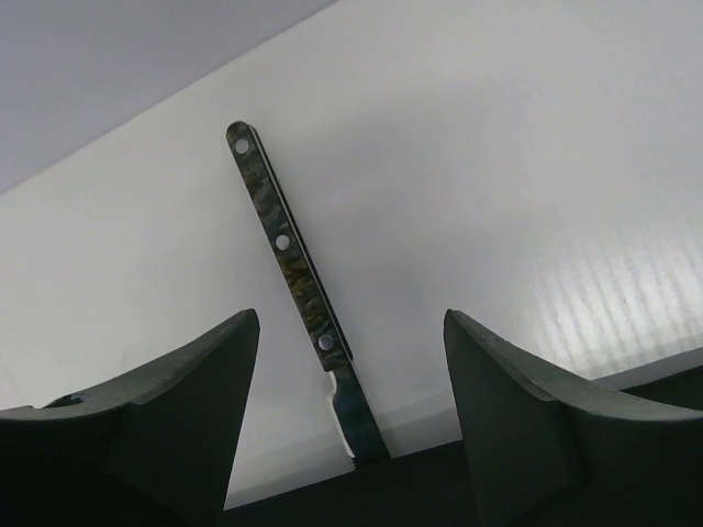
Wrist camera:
- the point at 399,176–the point at 510,63 distance (cm): 6
- camera depth of the point at 399,176 (cm): 18
- depth to the point at 160,491 (cm): 8
- the point at 393,291 camera range (cm): 18
